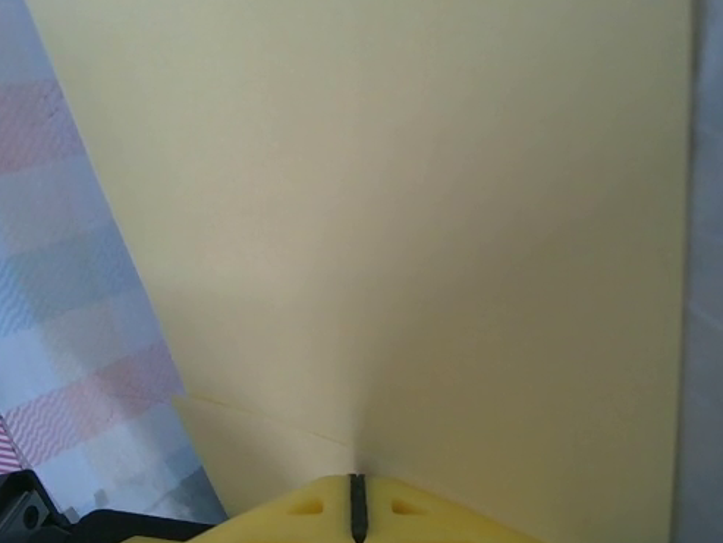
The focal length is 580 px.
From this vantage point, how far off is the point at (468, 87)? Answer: 2.2 in
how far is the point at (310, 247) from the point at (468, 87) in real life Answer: 1.4 in
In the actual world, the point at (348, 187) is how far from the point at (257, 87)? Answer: 0.8 in
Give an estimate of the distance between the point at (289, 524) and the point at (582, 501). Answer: 1.4 in
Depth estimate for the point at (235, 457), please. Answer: 5.0 in
